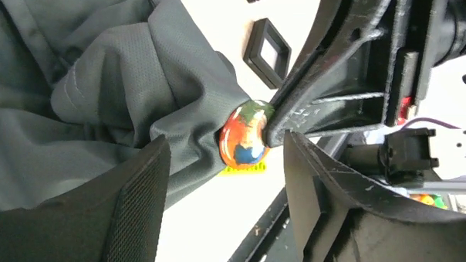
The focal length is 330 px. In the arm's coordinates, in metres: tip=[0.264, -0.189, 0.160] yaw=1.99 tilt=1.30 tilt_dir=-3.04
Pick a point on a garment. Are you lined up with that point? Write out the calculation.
Garment: pixel (60, 63)
Where the gripper would land if lowered vertically: (182, 146)
Offset right in the picture ≈ -0.031 m
Offset up in the picture ≈ 0.062 m
Picture right, in the arm's axes = (cos(yaw), sin(yaw)) = (cos(1.99), sin(1.99)) = (-0.407, 0.913)
Picture up, in the arm's axes = (-sin(yaw), cos(yaw)) = (-0.913, -0.407)
Move = offset right × picture right + offset up × picture up = -0.031 × (-0.407, 0.913) + 0.062 × (-0.913, -0.407) = (-0.044, -0.054) m
Goal = tip + move = (0.264, -0.189) + (-0.044, -0.054) = (0.220, -0.243) m
Length of the move = √((-0.044)² + (-0.054)²) = 0.070 m
Lined up (within 0.02 m)? 0.070 ≥ 0.02, so no
